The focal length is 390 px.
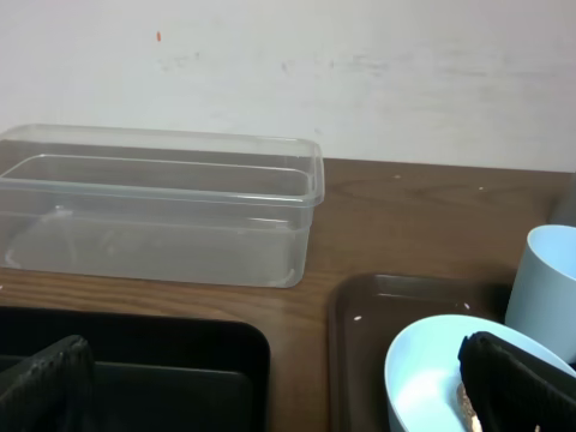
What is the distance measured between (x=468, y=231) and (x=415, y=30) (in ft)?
0.910

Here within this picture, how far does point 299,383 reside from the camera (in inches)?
10.72

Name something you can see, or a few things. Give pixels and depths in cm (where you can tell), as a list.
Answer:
- clear tub [138,216]
- bowl [432,372]: 27.3 cm
- black tray [132,360]: 27.3 cm

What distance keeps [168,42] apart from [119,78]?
9.5cm

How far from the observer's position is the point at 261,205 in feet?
0.990

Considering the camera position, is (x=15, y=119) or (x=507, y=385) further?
(x=15, y=119)

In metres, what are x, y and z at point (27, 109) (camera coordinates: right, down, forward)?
(-0.410, -0.167, 0.597)

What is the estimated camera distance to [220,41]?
1.766ft

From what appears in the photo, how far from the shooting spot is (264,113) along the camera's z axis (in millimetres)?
588

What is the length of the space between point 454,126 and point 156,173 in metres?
0.436

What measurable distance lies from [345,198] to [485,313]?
0.726 feet

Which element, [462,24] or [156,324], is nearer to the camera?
[156,324]

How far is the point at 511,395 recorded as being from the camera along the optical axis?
3.07 inches

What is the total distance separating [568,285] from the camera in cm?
25.3

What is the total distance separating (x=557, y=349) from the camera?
282mm

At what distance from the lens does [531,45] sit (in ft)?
1.737

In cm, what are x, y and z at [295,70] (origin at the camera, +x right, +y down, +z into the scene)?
(1.1, -20.7, 55.5)

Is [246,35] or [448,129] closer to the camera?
[246,35]
